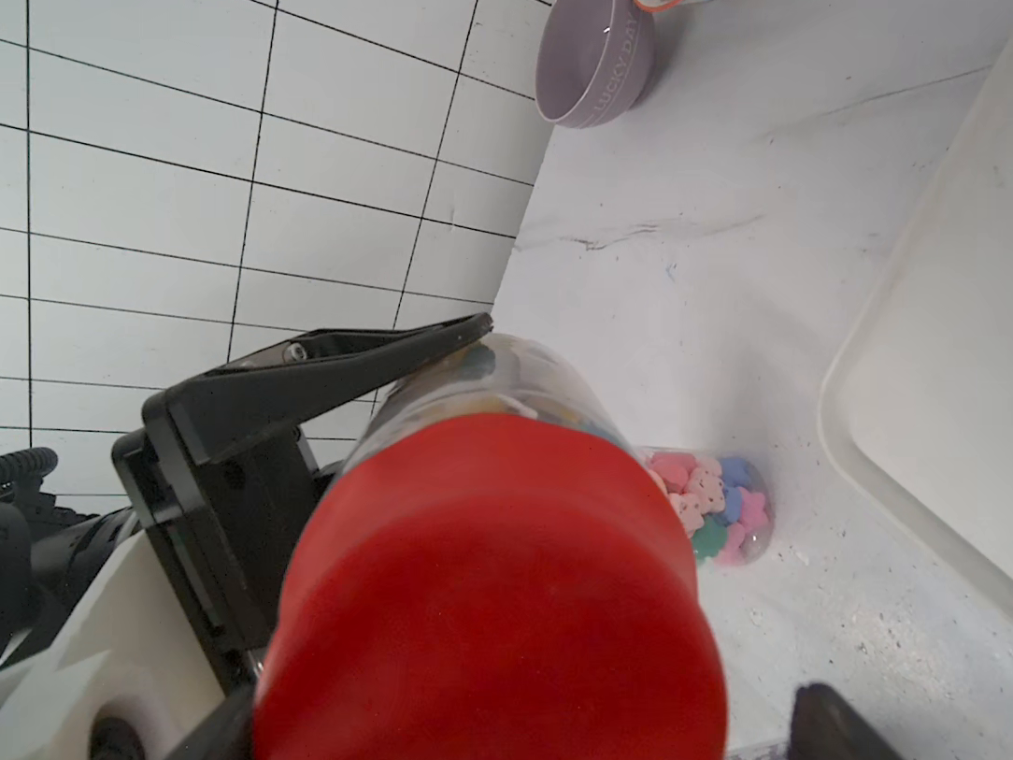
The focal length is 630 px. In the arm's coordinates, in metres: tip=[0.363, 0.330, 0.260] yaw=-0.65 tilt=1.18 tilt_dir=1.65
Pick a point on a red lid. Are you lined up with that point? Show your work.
Red lid: at (493, 704)
Where the gripper would land if lowered straight down: (537, 718)
Error right in the image: about 0.014 m, ignoring height (the point only appears left of the landing spot because of the viewpoint)
Error up in the image: about 0.005 m
Image right, in the arm's axes = (cos(yaw), sin(yaw)) = (cos(-0.65), sin(-0.65)) = (0.796, -0.605)
Image up, in the arm's axes = (-sin(yaw), cos(yaw)) = (0.605, 0.796)
Move = error right * image right + error up * image up = 0.014 * (0.796, -0.605) + 0.005 * (0.605, 0.796) = (0.014, -0.004) m
Goal = tip + move = (0.363, 0.330) + (0.014, -0.004) = (0.377, 0.326) m
Length of the move = sqrt(0.014^2 + (-0.004)^2) = 0.015 m
Lined up (within 0.02 m)? 0.015 < 0.02, so yes
